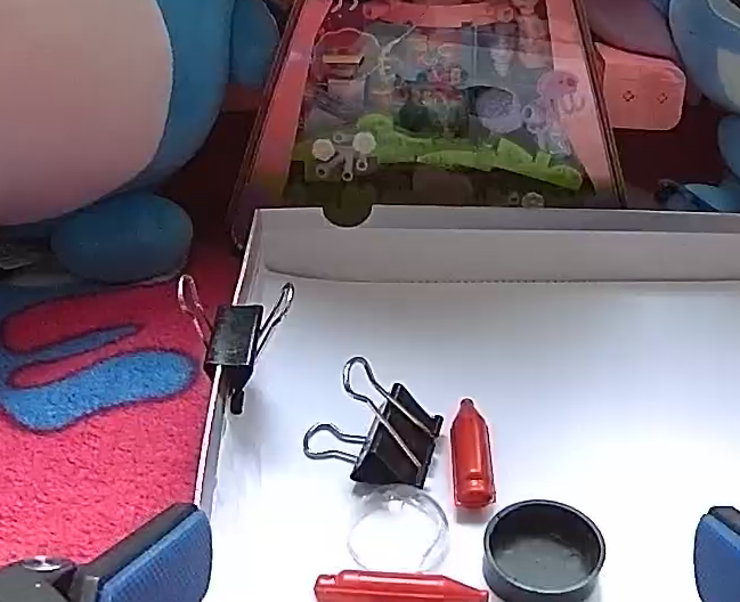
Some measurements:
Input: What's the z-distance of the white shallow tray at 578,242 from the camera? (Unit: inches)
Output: The camera sees the white shallow tray at 578,242 at a depth of 14.0 inches.
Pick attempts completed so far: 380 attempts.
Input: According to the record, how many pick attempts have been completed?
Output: A total of 380 pick attempts have been completed.
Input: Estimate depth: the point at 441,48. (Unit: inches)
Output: The camera is separated from the point at 441,48 by 13.8 inches.
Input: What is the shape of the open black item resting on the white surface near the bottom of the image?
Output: Round, like a shallow cup
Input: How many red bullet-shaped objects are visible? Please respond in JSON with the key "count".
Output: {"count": 2}
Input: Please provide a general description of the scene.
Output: A shallow white container holds several small items, and blue gripper fingers are visible at the lower edges of the view. Behind and beside it are plush blue objects, a colorful framed panel and a brightly patterned pink and blue textile.
